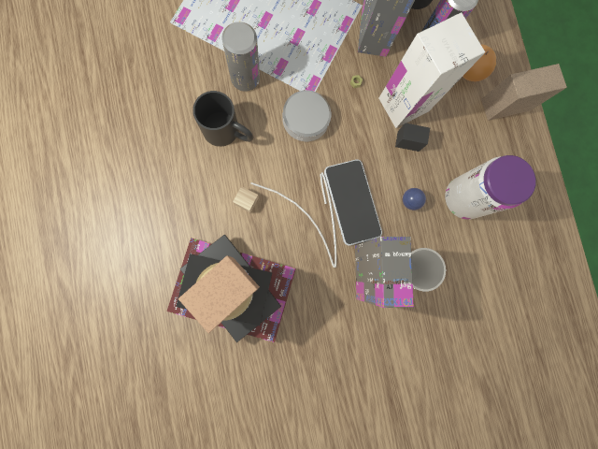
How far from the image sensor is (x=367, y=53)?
766 millimetres

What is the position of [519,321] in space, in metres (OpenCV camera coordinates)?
(0.391, 0.172, 0.725)

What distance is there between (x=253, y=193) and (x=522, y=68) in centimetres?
57.1

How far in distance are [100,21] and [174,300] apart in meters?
0.524

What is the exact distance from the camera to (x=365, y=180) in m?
0.730

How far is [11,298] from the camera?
677 mm

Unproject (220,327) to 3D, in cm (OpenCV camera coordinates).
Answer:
(-13.3, 17.5, 69.2)

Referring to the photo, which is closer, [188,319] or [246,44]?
[246,44]

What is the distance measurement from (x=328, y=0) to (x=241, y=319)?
1.996ft

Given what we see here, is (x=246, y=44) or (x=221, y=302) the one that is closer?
(x=221, y=302)

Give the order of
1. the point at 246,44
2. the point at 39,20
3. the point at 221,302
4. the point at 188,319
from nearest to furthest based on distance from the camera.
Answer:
the point at 221,302 → the point at 246,44 → the point at 188,319 → the point at 39,20

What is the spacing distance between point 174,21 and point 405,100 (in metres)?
0.447

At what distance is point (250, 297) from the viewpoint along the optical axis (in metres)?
0.601

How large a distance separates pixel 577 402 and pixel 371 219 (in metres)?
0.483

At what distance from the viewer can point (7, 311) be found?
67.4 cm

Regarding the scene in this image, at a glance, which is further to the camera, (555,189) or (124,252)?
(555,189)

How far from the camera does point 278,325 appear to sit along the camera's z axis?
678 mm

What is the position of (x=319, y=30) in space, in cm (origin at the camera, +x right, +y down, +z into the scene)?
(3.8, -36.5, 76.7)

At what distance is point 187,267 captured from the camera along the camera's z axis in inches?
24.88

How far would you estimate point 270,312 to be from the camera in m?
0.656

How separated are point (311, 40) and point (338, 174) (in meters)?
0.262

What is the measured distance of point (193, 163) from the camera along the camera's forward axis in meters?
0.723

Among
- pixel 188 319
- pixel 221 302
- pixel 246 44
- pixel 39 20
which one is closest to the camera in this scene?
pixel 221 302
